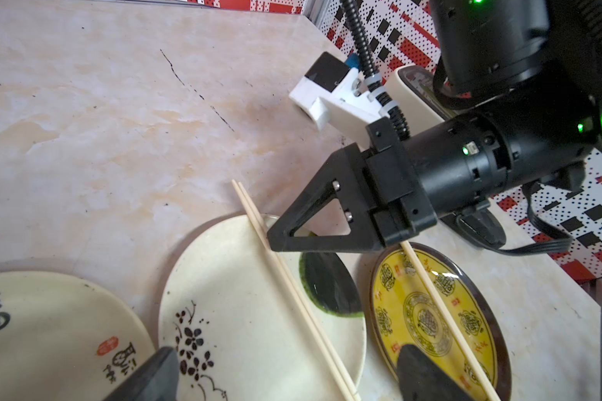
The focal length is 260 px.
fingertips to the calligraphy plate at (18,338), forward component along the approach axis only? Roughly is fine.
4 centimetres
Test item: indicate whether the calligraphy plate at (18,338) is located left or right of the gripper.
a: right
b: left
b
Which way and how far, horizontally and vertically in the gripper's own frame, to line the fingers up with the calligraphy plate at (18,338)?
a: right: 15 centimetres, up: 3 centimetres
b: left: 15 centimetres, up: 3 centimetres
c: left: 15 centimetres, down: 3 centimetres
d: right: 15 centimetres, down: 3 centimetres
c
